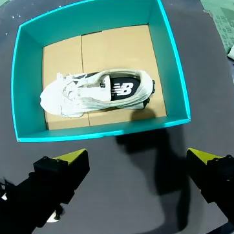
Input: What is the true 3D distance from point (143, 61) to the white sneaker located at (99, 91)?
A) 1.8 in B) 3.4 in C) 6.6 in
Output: C
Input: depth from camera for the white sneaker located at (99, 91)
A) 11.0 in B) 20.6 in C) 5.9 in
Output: A
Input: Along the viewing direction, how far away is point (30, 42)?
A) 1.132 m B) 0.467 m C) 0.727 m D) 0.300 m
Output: D
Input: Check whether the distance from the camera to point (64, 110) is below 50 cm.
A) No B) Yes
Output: B
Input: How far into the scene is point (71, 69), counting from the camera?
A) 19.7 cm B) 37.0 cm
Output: B
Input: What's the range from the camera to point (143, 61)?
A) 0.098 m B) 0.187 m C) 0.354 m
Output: C
